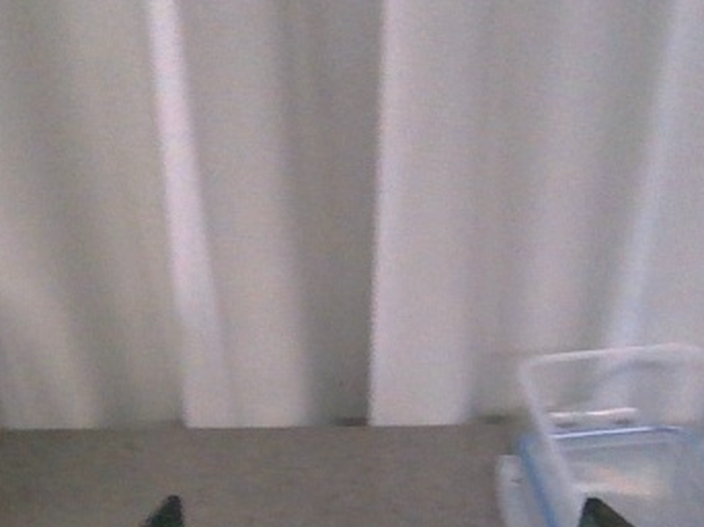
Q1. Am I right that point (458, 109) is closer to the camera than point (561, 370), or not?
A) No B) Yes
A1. B

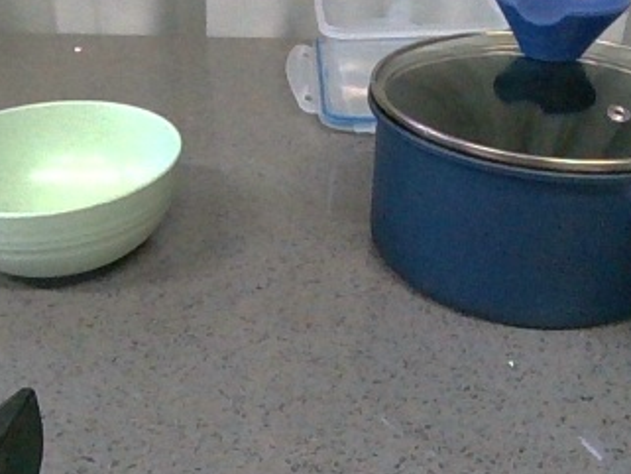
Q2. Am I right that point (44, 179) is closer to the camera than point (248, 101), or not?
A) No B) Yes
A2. B

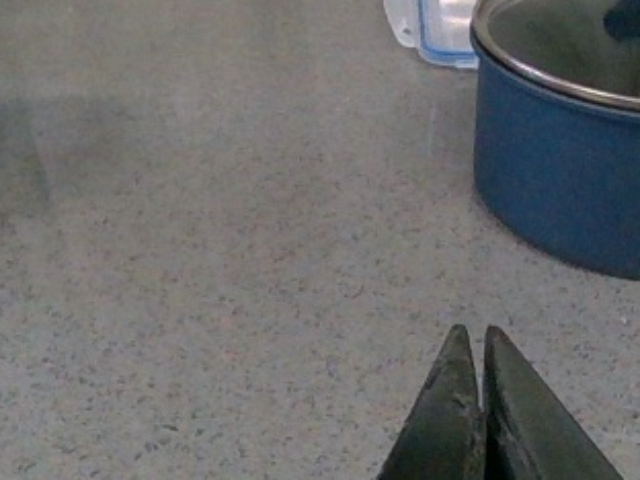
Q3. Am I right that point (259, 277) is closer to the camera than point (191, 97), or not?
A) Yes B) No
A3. A

